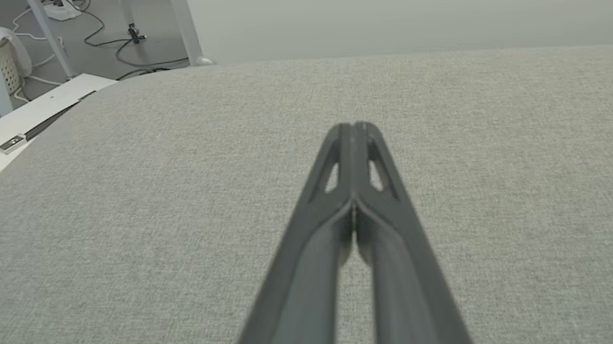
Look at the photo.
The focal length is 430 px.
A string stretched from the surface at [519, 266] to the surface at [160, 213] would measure 219 millimetres.
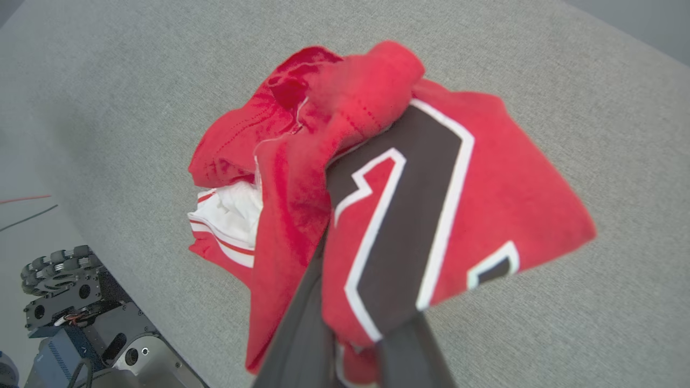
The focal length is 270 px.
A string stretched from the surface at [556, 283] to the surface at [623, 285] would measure 46 millimetres.
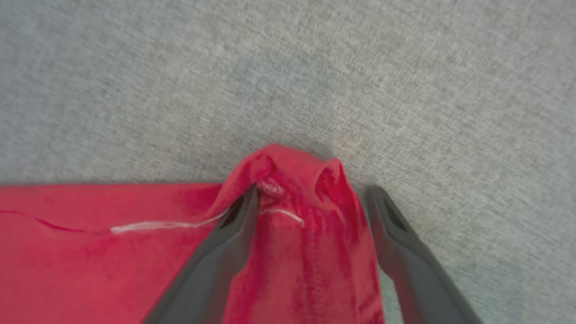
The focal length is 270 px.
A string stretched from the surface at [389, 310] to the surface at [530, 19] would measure 105 millimetres.
